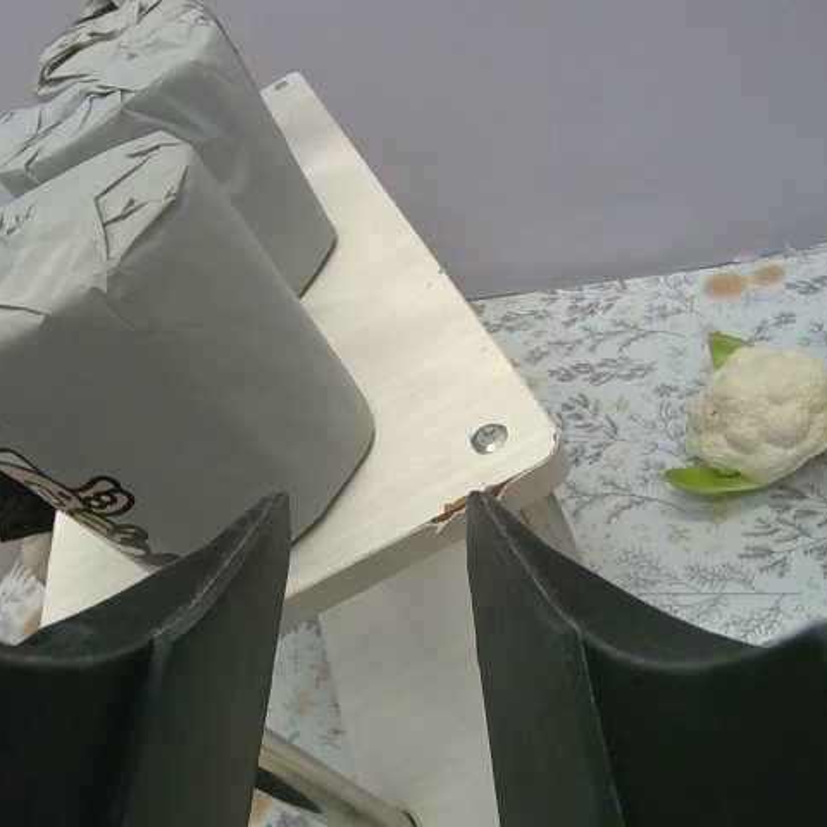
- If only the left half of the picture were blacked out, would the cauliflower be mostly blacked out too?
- no
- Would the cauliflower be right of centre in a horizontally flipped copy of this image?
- no
